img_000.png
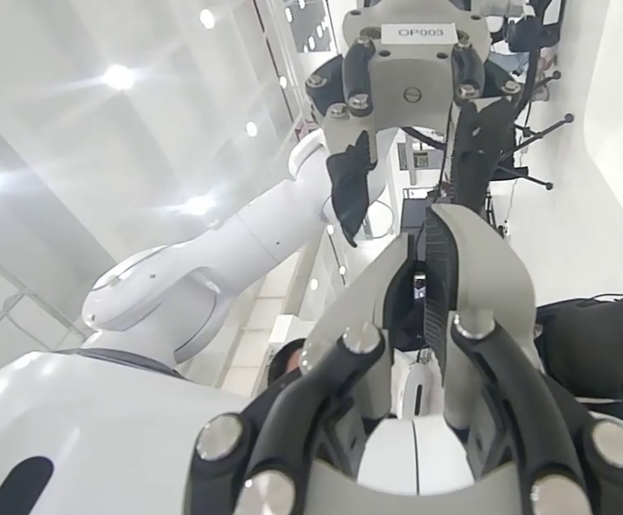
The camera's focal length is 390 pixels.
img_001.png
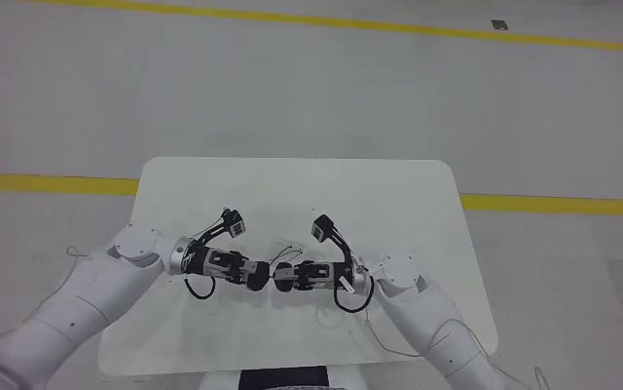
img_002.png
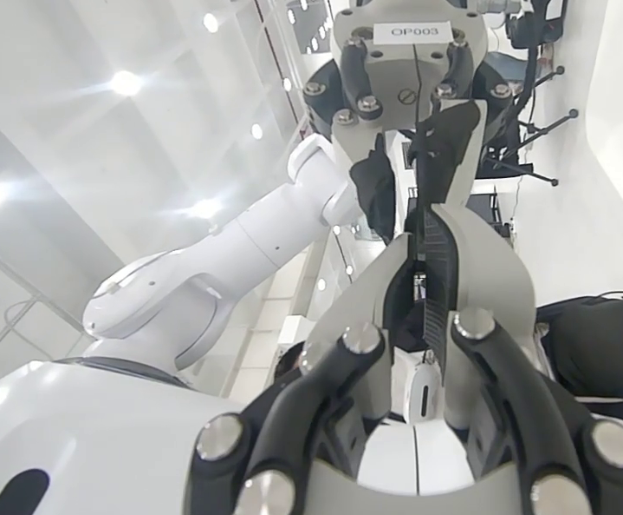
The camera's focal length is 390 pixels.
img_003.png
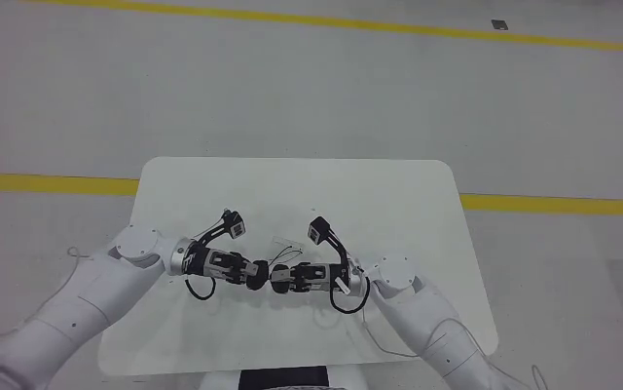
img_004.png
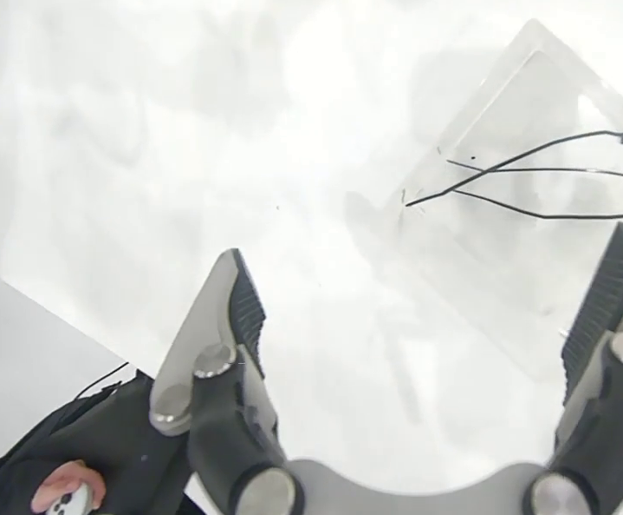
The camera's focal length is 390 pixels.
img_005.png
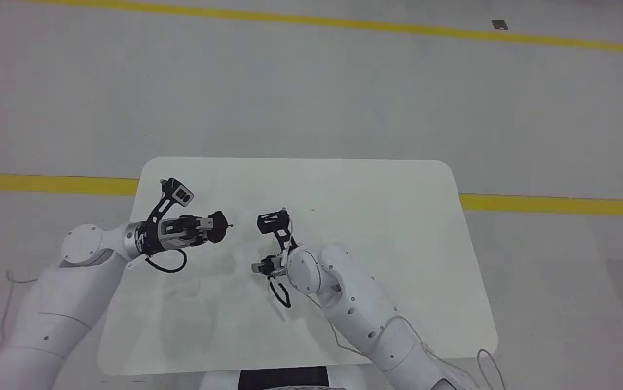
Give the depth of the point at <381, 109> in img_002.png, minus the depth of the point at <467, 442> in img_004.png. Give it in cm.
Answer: -5
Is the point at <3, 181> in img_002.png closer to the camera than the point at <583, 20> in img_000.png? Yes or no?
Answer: no
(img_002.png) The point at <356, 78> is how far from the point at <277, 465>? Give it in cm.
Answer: 14
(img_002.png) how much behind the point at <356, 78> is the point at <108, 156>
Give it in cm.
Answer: 455
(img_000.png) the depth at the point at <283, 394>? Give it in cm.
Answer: 8
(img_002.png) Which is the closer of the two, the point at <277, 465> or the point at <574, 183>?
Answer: point at <277, 465>
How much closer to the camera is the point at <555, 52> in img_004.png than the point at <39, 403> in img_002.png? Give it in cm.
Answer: 26
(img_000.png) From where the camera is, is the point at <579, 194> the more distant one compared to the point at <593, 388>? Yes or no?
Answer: yes
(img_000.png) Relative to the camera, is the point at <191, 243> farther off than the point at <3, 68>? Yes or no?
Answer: no
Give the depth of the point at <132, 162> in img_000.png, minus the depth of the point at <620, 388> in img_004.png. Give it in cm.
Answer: 487
